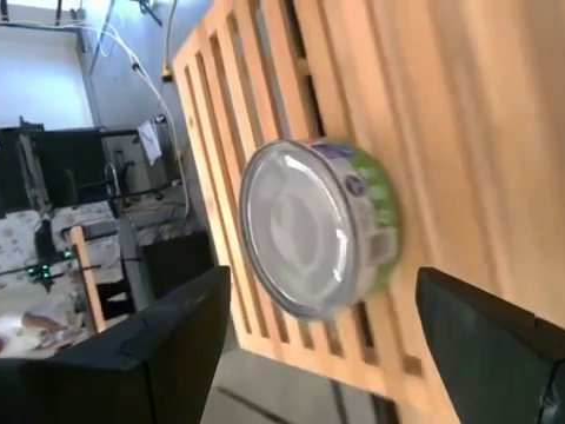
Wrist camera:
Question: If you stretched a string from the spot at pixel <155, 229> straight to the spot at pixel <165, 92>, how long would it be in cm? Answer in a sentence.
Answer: Taking depth into account, the spot at pixel <155, 229> and the spot at pixel <165, 92> are 106 cm apart.

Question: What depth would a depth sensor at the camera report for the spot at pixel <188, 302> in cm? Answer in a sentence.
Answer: The distance between the lens and the spot at pixel <188, 302> is 8 cm.

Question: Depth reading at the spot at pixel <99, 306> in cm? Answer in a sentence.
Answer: The depth at the spot at pixel <99, 306> is 260 cm.

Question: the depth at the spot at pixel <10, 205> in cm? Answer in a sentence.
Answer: The depth at the spot at pixel <10, 205> is 257 cm.

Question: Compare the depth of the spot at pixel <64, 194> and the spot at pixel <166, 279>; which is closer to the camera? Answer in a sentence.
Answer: The spot at pixel <64, 194> and the spot at pixel <166, 279> differ in depth, and the closer of them is the spot at pixel <166, 279>.

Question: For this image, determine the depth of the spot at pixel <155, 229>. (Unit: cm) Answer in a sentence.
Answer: The distance between the camera and the spot at pixel <155, 229> comes out to 308 cm.

